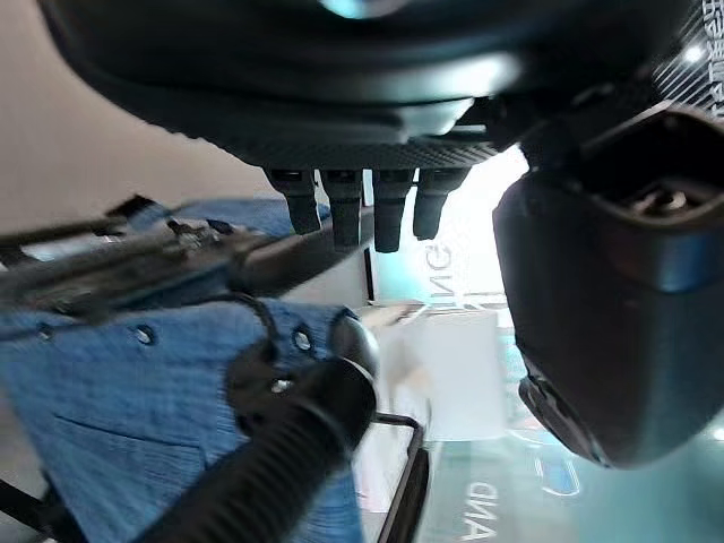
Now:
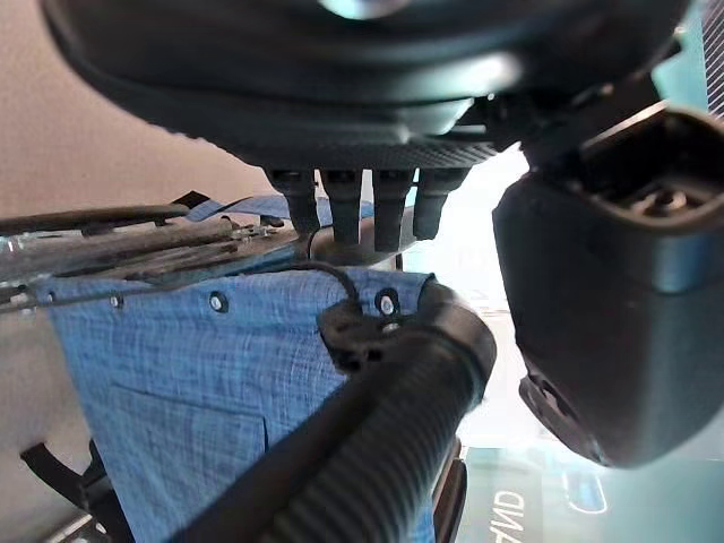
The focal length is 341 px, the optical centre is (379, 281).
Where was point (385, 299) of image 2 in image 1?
[300, 335]
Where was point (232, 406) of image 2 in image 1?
[169, 438]
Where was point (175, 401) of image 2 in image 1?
[115, 432]
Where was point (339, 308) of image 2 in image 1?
[251, 352]
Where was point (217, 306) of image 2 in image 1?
[145, 339]
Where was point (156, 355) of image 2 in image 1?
[91, 388]
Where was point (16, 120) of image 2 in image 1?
out of view
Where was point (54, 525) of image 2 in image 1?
out of view
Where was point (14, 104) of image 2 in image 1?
out of view
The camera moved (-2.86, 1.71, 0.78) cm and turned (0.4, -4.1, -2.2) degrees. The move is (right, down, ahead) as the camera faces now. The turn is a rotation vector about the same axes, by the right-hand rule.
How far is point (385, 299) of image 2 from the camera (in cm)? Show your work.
Same point in image 1: (300, 335)
Lens distortion: small
Without the rotation = (300, 335) rotated by (-0.4, 4.1, 2.2) degrees = (323, 334)
Disparity in x = 323 - 385 = -62 px
Pixels from centre = 323 - 379 = -56 px
Depth = (focal length * move right - pixels from centre * move ahead) / disparity = (341 * (-2.86) - (-56) * 0.78) / (-62) = (-975.26 - (-43.68)) / (-62) = -931.58 / (-62) = 15.0 cm
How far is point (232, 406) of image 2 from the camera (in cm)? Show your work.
Same point in image 1: (169, 438)
Lens distortion: small
Without the rotation = (169, 438) rotated by (-0.4, 4.1, 2.2) degrees = (195, 427)
Disparity in x = 195 - 232 = -37 px
Pixels from centre = 195 - 379 = -184 px
Depth = (focal length * move right - pixels from centre * move ahead) / disparity = (341 * (-2.86) - (-184) * 0.78) / (-37) = (-975.26 - (-143.52)) / (-37) = -831.74 / (-37) = 22.5 cm
